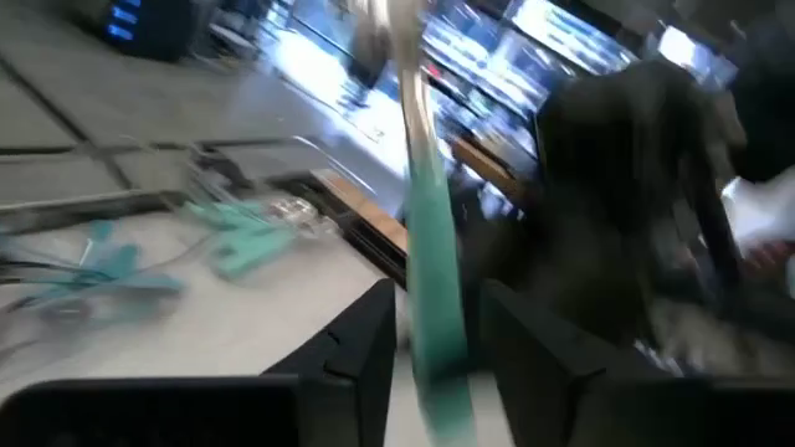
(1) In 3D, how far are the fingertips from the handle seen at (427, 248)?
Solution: I'd put it at 0.014 metres.
